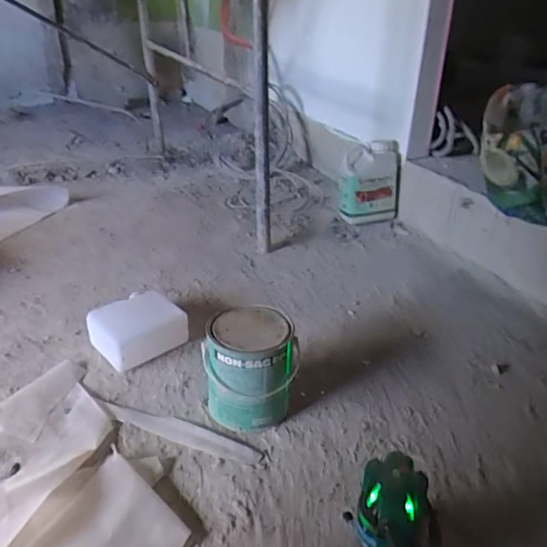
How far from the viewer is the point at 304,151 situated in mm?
2549

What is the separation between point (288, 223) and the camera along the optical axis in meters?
1.913

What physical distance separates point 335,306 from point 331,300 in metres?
0.030

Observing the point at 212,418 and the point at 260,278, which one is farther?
the point at 260,278

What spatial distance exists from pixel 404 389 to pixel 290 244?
2.500ft

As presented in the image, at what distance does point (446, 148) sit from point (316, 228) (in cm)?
70.3

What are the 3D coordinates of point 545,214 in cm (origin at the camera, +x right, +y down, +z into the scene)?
(76.2, -16.5, 144.2)

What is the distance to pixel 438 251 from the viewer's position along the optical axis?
1773mm

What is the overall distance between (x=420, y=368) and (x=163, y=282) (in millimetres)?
753

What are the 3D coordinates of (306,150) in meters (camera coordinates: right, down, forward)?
(0.162, -0.605, 2.531)

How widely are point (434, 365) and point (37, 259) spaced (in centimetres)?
118.8

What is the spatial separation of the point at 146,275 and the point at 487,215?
1.070 metres

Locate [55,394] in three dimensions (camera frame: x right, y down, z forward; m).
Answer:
(-0.448, 0.249, 1.061)

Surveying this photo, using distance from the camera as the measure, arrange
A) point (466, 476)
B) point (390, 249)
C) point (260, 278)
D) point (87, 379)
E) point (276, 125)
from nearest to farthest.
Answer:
point (466, 476)
point (87, 379)
point (260, 278)
point (390, 249)
point (276, 125)

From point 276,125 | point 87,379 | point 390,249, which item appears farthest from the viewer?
point 276,125

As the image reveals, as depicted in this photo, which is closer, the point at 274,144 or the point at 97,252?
the point at 97,252

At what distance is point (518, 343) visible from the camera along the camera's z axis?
4.221 feet

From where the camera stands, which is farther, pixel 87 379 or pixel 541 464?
pixel 87 379

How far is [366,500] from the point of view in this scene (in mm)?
713

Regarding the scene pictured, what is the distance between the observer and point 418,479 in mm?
707

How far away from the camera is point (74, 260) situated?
1.570 meters

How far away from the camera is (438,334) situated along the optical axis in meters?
1.340

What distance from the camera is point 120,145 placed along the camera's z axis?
98.70 inches
